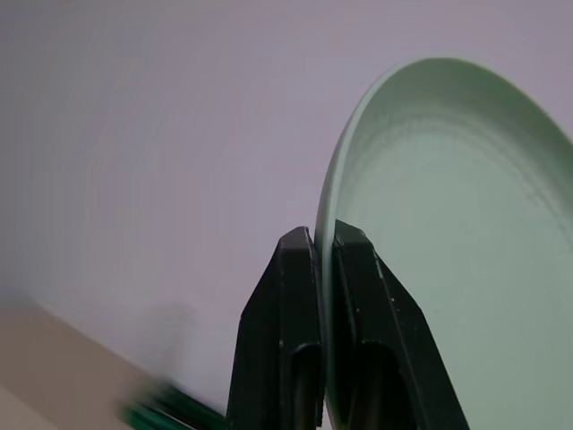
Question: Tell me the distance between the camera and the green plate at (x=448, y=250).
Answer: The depth is 14.0 centimeters.

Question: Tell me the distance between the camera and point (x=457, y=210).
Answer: The depth is 15.0 centimeters.

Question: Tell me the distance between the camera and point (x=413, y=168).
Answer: The depth is 13.9 centimeters.

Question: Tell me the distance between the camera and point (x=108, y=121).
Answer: The depth is 75.2 centimeters.

